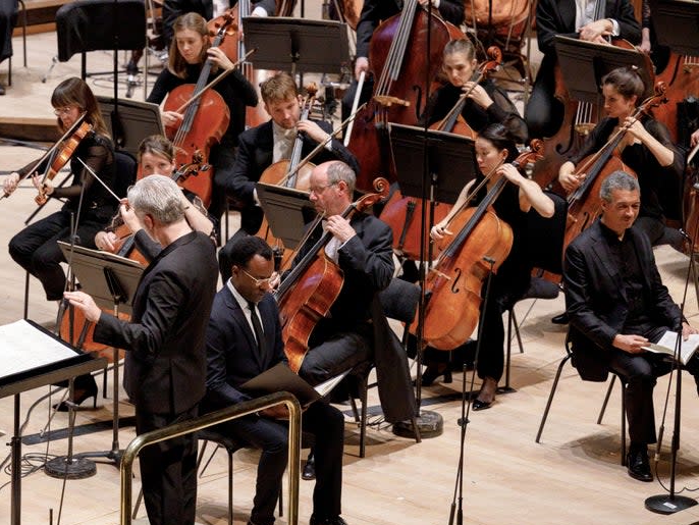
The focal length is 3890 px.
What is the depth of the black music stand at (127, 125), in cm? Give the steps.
Opposite edges: (98, 97), (163, 132)
Physical size ~ 33.3 cm
Size in the image = sqrt((163 - 98)**2 + (132 - 97)**2) = 74 px
Distance from the camera = focal length * physical size / size in the image = 3890 * 33.3 / 74 = 1750.5 cm
